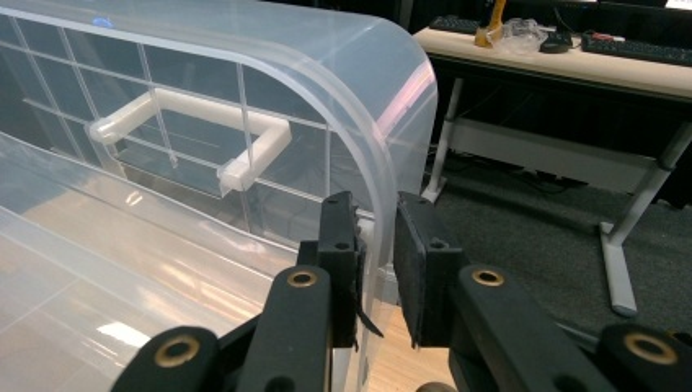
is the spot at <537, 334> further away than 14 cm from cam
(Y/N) N
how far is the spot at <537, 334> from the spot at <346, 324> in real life Straight line: 4 cm.
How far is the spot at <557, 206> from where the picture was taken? The camera is 163 cm from the spot at <557, 206>.
